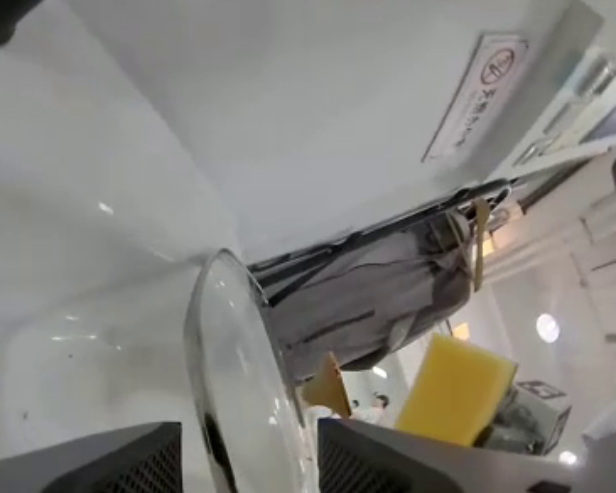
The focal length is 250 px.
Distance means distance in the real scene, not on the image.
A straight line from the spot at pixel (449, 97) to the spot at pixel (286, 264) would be 41.0 cm long.
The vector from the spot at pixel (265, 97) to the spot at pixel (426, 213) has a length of 53.8 cm.
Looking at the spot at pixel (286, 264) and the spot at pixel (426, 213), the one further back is the spot at pixel (426, 213).
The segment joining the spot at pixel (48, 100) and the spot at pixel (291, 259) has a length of 49.1 cm.
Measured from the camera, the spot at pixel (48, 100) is 7.4 cm away.
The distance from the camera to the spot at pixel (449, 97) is 34.1 cm.
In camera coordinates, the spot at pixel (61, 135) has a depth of 8.0 cm.
